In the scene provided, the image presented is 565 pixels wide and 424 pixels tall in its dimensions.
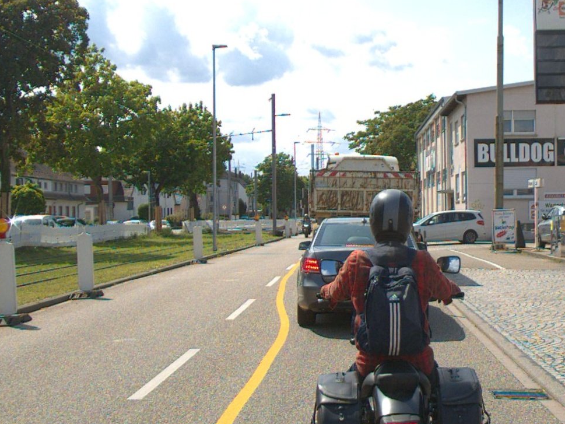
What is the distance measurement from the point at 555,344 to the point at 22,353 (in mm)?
6253

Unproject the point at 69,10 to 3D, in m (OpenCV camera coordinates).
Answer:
(-9.67, -8.79, 44.40)

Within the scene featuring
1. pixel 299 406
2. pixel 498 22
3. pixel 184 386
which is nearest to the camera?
pixel 299 406

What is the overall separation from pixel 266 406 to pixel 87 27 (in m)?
36.9

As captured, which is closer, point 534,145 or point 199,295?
point 199,295

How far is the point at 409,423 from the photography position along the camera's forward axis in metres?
4.38

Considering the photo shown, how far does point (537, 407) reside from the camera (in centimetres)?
752

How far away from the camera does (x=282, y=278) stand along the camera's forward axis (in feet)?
73.1

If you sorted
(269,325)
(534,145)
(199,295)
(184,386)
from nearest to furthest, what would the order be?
(184,386)
(269,325)
(199,295)
(534,145)

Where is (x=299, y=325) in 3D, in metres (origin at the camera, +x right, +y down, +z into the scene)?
(0.24, 1.51, 13.20)

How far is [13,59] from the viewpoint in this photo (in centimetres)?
3964

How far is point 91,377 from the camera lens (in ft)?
31.0

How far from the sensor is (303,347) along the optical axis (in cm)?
1113

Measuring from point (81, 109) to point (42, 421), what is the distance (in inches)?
1998

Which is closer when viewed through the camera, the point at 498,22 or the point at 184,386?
the point at 184,386

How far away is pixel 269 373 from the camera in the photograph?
9.27 meters

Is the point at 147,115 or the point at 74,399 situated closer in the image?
the point at 74,399

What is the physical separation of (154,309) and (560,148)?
121 feet

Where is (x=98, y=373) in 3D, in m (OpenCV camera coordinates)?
(-1.82, 1.53, 9.60)

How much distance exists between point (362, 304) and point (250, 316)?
9.68 meters

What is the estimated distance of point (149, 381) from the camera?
8.93m

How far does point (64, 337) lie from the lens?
12.7m

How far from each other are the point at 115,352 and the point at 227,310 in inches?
165
